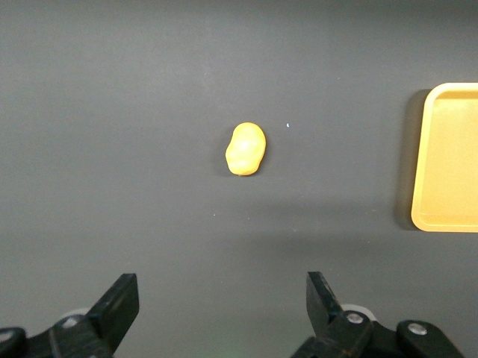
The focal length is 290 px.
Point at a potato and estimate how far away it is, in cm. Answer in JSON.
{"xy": [246, 148], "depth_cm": 49.6}
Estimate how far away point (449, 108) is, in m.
0.513
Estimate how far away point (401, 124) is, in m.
0.525
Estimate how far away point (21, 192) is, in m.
0.576
